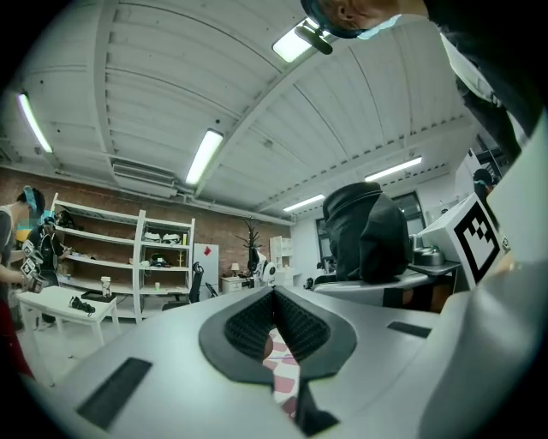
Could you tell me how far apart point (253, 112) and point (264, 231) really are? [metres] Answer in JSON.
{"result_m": 3.6}
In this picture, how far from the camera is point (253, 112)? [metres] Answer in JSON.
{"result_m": 1.1}
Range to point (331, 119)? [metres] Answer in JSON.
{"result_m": 1.4}
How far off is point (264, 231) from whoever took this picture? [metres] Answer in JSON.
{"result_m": 4.4}
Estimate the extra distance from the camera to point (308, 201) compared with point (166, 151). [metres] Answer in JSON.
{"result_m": 1.5}
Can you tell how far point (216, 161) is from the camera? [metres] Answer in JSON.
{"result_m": 1.8}
